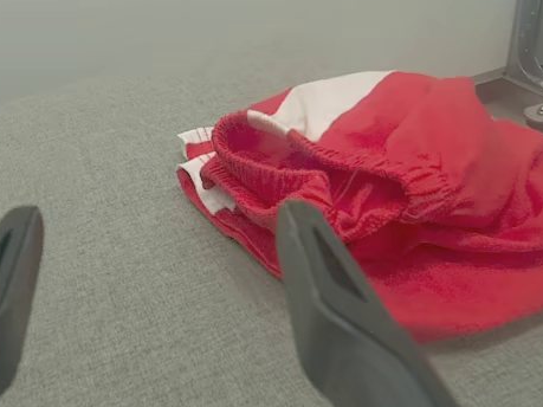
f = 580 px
dist the point at column 382, row 169 to the point at column 529, row 355 in centimeters?
about 8.4 cm
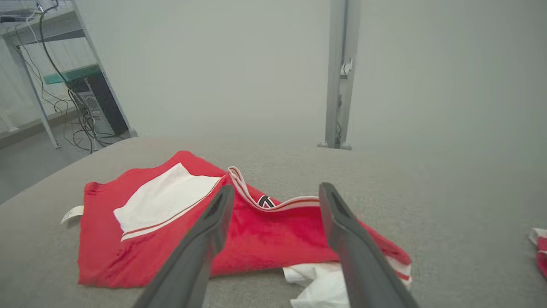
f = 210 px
dist the bunched white sleeve near column 320, row 278 to the point at column 183, row 120 in centimeters?
about 89.0 cm
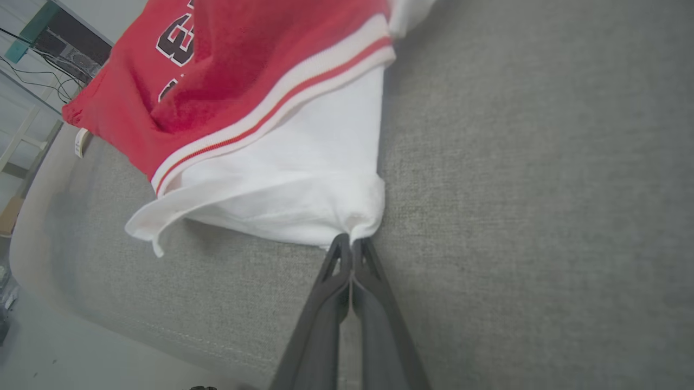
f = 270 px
dist the point at column 182, row 198 to the point at column 551, row 182 in centimeters?
about 15.3 cm
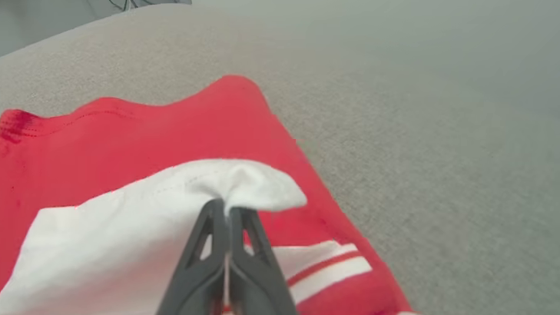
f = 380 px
dist the point at column 556, row 134 to the point at column 154, row 140 in centimeters?
about 24.0 cm
